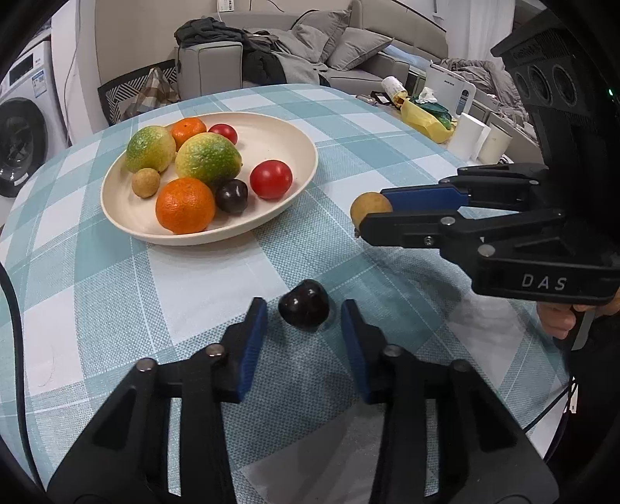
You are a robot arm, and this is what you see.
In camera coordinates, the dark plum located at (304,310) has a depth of 11.3 centimeters.
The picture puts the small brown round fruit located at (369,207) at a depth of 13.3 centimeters.
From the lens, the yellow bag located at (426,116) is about 51.1 centimeters away.
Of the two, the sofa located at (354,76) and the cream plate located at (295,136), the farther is the sofa.
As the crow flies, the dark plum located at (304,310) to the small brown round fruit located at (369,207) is 6.8 centimeters.
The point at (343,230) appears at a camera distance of 17.8 centimeters.
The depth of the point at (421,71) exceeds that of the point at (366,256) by 106.0 centimeters.
